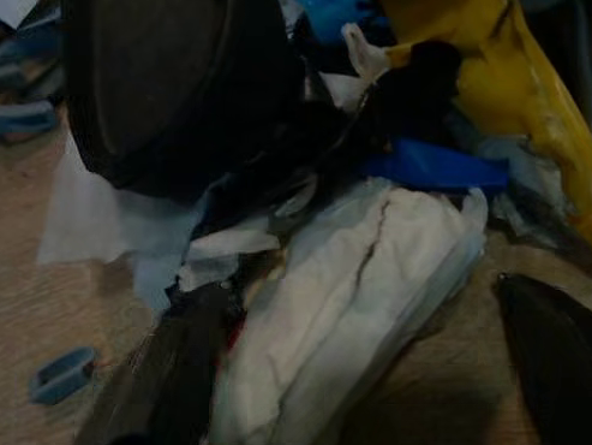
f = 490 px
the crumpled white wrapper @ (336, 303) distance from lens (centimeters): 9.6
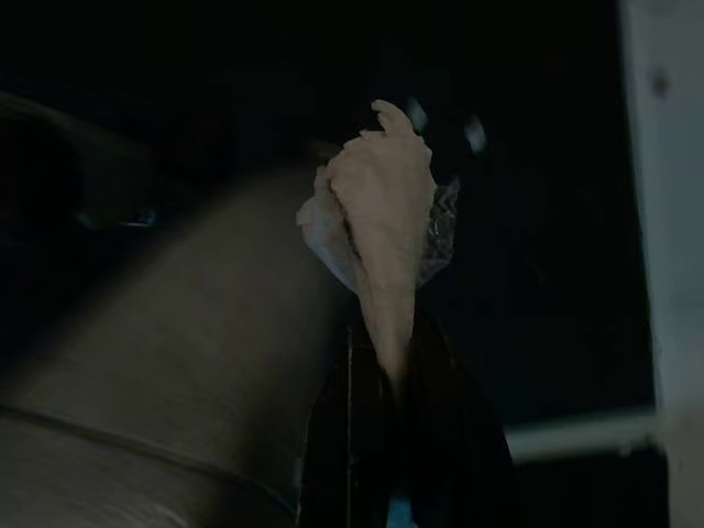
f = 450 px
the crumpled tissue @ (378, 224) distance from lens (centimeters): 8.9
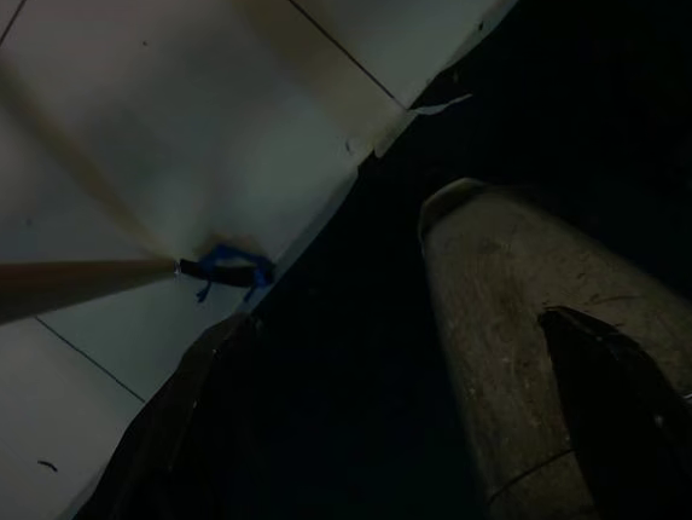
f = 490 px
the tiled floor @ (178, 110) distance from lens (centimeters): 45.9
